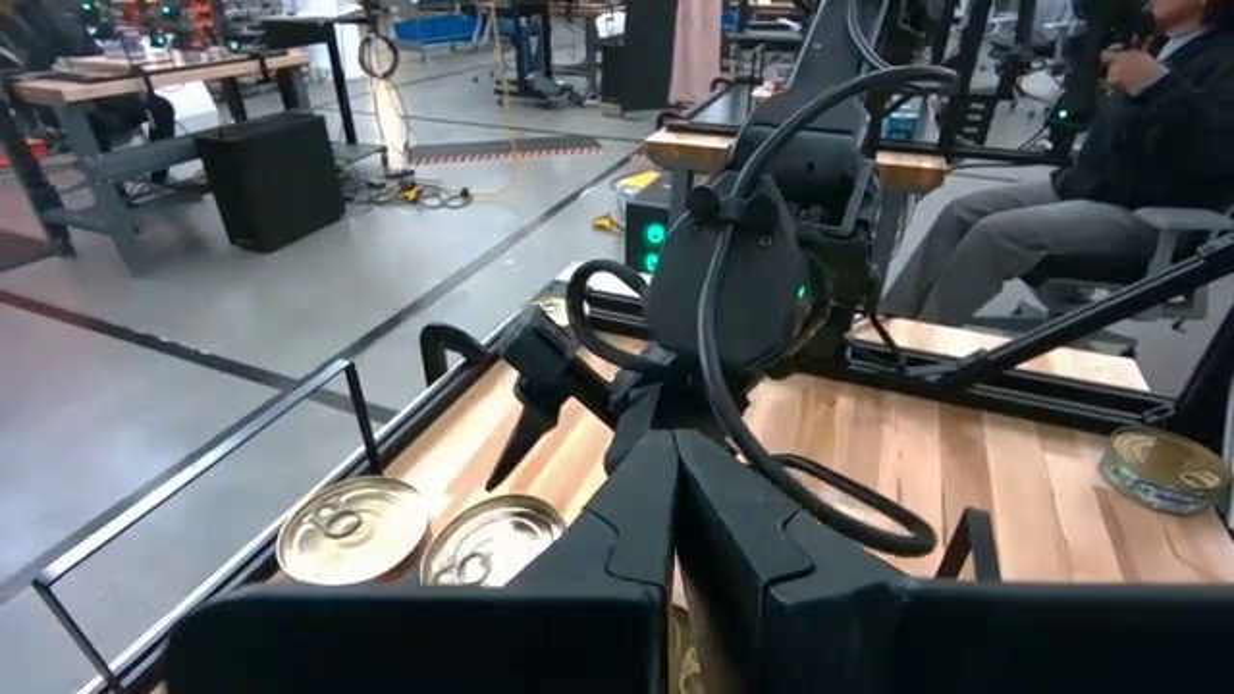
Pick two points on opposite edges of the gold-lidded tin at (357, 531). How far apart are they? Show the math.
Real span ≈ 8.7 cm
Endpoints: (280, 531), (427, 531)
Span in pixels = 427 − 280 = 147 px
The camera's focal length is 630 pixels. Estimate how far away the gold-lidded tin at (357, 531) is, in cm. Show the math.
Distance = focal length × real span ÷ span in pixels = 630 × 8.7 ÷ 147 = 37.3 cm
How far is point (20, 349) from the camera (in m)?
2.53
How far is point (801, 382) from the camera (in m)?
0.73
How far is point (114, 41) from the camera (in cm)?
339.6
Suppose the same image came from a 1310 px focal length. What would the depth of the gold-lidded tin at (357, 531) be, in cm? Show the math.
Distance = focal length × real span ÷ span in pixels = 1310 × 8.7 ÷ 147 = 77.5 cm
